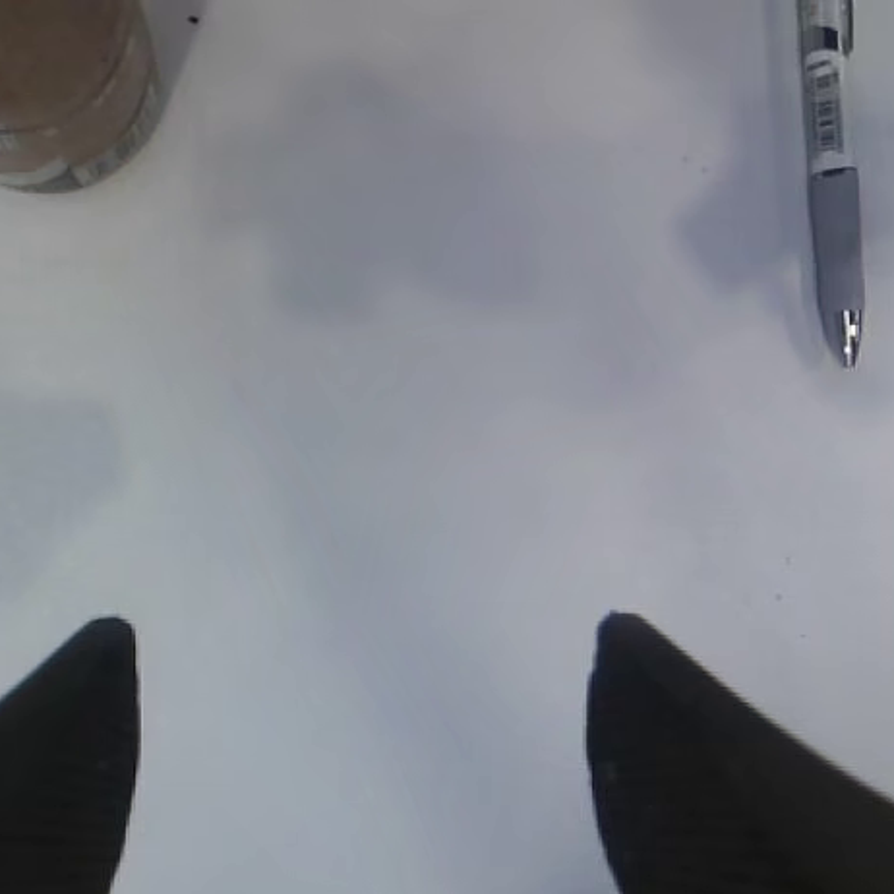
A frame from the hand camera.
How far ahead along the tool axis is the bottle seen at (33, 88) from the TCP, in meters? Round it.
In the gripper's forward direction, the gap from the tips to the bottle seen at (33, 88) measures 0.09 meters.
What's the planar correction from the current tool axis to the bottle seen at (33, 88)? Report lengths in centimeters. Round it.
The sideways and vertical offset from the gripper's axis to the bottle seen at (33, 88) is 6 centimeters left and 7 centimeters up.
